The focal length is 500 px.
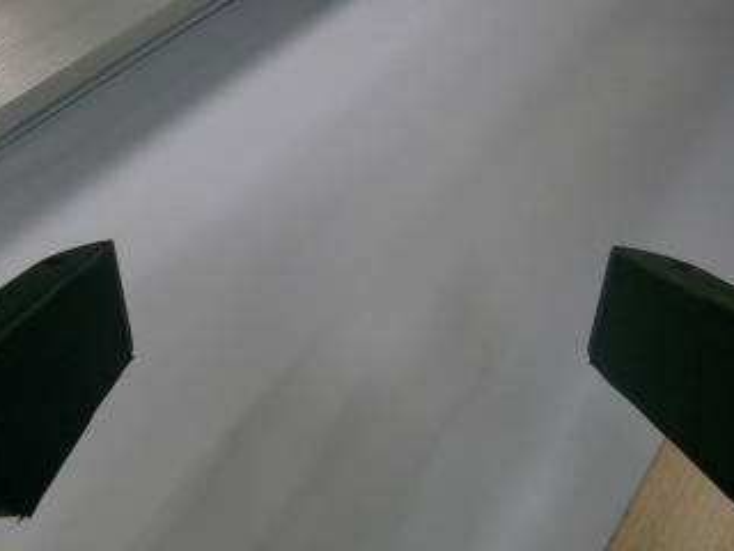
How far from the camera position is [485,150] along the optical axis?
0.187 metres

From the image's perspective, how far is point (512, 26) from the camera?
0.226 metres

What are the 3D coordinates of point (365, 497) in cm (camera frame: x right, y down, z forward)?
(-0.1, 5.5, 12.4)

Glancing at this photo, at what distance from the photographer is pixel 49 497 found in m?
0.121

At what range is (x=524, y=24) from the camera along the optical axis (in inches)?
8.96

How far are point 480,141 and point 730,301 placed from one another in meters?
0.133

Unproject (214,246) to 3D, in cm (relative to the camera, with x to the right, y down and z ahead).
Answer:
(-5.1, -1.0, 16.2)

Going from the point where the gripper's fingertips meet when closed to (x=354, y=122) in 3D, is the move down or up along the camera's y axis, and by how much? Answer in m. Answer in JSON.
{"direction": "up", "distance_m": 0.061}

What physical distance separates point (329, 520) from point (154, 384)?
0.061m

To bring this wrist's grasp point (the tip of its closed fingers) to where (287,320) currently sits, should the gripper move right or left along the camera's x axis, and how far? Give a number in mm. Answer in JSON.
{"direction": "left", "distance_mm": 25}

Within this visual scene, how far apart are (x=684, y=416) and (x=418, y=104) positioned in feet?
0.510

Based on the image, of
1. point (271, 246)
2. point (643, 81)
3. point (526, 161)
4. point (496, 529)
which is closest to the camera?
point (496, 529)

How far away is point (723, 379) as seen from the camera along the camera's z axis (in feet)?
0.221

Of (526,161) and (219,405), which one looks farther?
(526,161)

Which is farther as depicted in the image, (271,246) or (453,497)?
(271,246)

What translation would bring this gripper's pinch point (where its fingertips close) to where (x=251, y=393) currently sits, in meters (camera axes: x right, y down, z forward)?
(-0.033, 0.031, 0.025)

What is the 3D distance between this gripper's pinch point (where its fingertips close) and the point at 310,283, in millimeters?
47

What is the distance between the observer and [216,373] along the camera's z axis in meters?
0.140

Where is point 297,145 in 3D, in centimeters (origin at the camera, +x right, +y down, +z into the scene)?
(-2.7, -4.9, 18.7)

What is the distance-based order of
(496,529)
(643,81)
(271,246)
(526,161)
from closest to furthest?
1. (496,529)
2. (271,246)
3. (526,161)
4. (643,81)

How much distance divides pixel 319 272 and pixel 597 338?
3.48 inches

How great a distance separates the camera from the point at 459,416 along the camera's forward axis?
13.6 centimetres

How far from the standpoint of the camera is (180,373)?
13.9 cm

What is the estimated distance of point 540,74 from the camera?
0.688 feet

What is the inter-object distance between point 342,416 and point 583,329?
0.246 feet

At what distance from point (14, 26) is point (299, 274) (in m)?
0.176

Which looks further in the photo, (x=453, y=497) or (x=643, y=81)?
(x=643, y=81)
